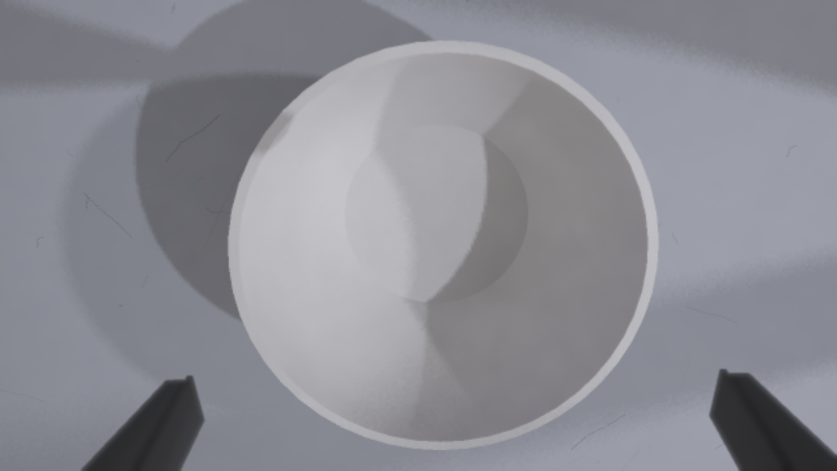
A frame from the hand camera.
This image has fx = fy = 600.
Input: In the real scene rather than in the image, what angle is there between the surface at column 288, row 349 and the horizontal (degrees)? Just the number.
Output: 80
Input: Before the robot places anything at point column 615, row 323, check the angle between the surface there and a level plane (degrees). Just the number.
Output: 83
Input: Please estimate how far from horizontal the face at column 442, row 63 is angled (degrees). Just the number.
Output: 74
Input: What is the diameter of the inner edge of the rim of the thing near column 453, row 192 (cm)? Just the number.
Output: 13.9
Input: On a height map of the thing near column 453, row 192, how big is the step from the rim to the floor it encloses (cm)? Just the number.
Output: 6.5
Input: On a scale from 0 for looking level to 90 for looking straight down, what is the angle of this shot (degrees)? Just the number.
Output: 74
